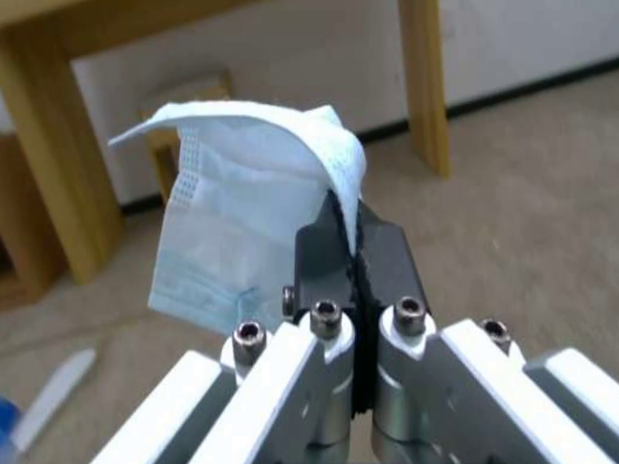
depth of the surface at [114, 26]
145.4 cm

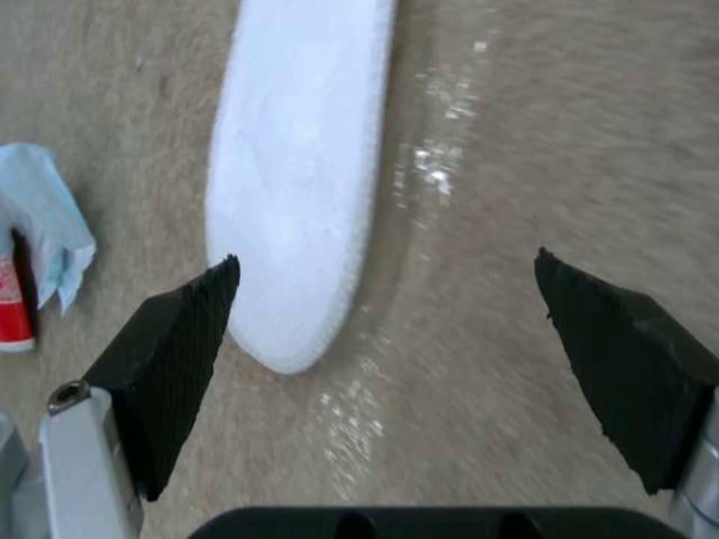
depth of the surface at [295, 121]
18.6 cm

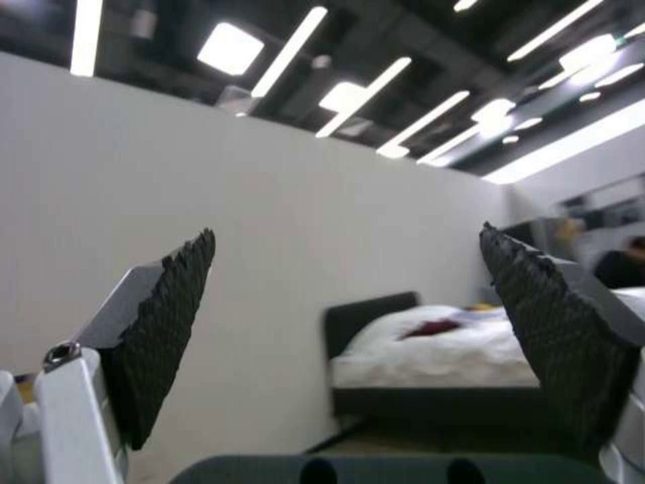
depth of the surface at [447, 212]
436.2 cm

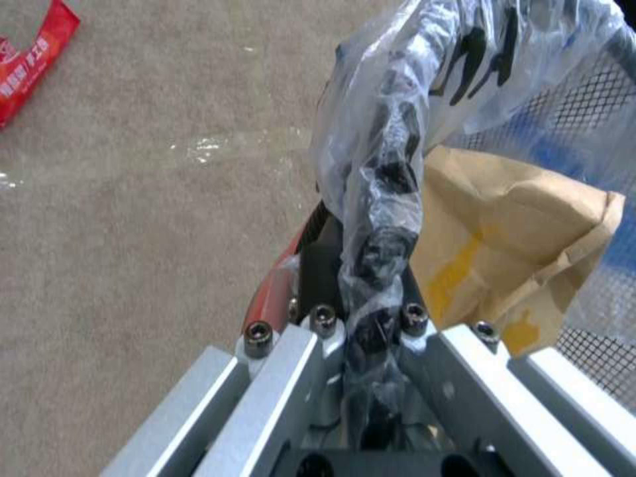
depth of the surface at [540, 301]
14.9 cm

